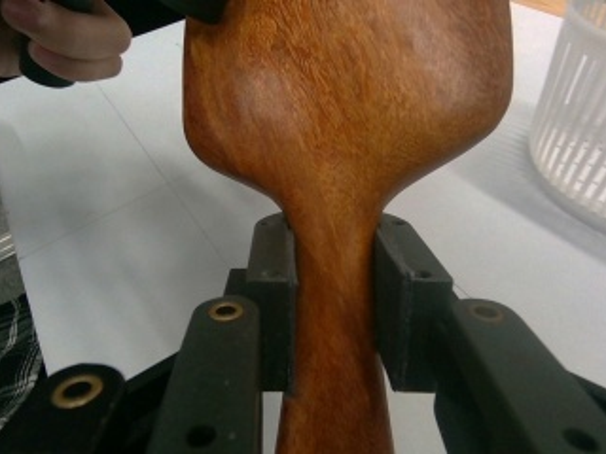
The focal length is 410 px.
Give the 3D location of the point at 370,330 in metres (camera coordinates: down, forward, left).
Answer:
(0.021, 0.084, -0.014)

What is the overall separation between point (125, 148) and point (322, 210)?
0.286 metres

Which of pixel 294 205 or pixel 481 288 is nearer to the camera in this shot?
pixel 294 205

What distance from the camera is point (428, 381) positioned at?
0.254 feet

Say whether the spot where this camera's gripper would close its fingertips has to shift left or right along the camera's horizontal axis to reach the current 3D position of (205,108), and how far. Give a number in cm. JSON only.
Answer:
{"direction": "left", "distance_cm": 2.6}

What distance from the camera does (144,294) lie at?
235mm

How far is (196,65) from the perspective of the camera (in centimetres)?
8.8

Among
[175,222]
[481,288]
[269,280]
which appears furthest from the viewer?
[175,222]

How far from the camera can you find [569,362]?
0.192 m

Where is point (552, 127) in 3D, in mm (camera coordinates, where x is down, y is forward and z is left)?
(-58, 245, -146)

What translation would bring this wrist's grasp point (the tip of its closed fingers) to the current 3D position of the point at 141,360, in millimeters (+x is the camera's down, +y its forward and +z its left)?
(62, 97, 89)

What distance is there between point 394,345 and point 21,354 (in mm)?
312

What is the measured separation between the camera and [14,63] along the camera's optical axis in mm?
199

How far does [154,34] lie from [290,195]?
44.3 cm

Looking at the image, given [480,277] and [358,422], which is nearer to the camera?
[358,422]

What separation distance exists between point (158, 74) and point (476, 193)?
1.006ft

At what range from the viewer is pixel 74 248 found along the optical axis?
0.261 meters

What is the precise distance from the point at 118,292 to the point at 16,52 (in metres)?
0.135

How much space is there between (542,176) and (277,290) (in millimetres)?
256

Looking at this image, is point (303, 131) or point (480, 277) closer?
point (303, 131)

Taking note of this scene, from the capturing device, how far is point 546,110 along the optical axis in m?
0.248

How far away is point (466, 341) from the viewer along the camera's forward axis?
6.3cm

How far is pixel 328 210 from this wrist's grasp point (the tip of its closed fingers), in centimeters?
3.1

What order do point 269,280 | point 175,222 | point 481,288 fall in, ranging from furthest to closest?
point 175,222 > point 481,288 > point 269,280

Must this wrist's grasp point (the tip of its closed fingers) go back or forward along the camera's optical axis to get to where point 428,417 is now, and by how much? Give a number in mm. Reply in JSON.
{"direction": "forward", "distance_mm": 69}

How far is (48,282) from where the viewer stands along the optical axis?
0.245m

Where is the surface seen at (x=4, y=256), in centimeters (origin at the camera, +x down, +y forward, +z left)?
(8.7, 117.6, 87.7)
